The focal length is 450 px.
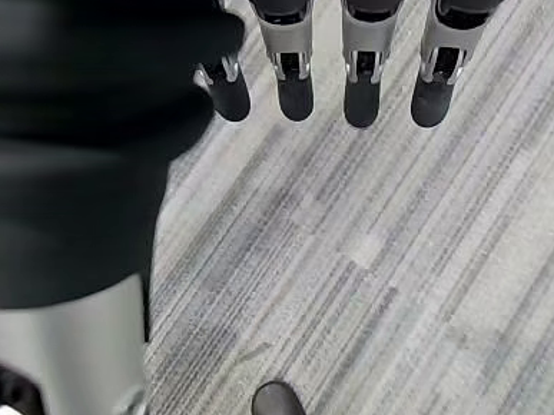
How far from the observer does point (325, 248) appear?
24.49 inches

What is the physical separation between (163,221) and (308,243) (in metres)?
0.22

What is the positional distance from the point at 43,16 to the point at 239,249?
612 mm

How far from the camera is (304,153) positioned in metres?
0.66

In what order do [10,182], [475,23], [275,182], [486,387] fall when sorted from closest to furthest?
1. [10,182]
2. [475,23]
3. [486,387]
4. [275,182]

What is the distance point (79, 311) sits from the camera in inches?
2.25

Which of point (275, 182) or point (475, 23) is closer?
point (475, 23)

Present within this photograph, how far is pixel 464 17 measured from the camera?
4.63 inches

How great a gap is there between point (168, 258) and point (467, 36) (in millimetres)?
598

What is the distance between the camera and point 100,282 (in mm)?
57

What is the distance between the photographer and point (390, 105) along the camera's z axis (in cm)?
64.6

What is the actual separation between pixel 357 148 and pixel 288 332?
27.8 centimetres

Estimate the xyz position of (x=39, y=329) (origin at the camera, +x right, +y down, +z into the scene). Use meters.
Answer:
(-0.028, 0.014, 0.056)

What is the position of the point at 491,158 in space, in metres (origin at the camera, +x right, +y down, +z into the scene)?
(0.298, -0.070, 0.598)

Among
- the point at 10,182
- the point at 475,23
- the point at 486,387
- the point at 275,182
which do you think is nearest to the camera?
the point at 10,182

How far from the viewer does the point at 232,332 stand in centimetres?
62.7

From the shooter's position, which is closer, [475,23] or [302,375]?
[475,23]

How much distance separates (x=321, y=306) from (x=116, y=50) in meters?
0.58

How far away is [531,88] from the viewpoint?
605 mm

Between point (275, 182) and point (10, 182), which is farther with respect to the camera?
point (275, 182)

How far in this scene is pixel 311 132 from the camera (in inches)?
26.06

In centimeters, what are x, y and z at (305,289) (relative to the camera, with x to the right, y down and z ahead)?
(4.0, 11.3, 61.7)

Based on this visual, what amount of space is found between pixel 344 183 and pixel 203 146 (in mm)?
221
